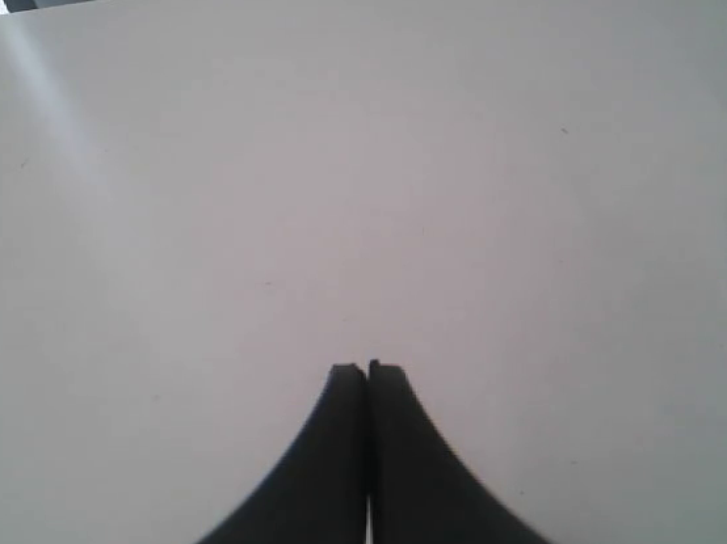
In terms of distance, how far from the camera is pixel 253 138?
42.8cm

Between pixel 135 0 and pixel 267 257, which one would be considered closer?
pixel 267 257

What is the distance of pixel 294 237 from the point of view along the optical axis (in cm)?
34.9

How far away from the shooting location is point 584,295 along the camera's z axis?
0.298m

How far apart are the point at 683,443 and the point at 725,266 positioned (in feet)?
0.331

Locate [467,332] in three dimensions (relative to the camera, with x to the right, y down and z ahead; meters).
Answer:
(0.046, 0.027, 0.289)

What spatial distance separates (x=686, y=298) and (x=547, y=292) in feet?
0.193

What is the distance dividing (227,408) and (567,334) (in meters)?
0.149

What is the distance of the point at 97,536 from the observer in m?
0.240

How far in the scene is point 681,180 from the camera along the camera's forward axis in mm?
350

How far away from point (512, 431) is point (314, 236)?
0.492ft

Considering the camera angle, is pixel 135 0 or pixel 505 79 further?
pixel 135 0

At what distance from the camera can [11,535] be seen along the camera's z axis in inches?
9.57

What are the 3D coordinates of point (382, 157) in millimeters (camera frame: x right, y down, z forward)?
(12, -70, 394)

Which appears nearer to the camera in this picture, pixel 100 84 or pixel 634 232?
pixel 634 232

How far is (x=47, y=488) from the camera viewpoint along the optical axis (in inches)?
10.06

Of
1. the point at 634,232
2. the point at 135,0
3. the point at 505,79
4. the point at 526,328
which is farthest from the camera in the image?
the point at 135,0

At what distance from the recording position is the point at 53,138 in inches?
17.88

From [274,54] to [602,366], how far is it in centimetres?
37.1

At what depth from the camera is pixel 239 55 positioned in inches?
20.60

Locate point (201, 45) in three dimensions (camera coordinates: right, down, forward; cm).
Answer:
(-13.9, -19.5, 54.7)

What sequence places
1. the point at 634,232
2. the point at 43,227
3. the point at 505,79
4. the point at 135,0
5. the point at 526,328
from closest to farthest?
1. the point at 526,328
2. the point at 634,232
3. the point at 43,227
4. the point at 505,79
5. the point at 135,0

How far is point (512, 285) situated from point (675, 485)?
108 millimetres
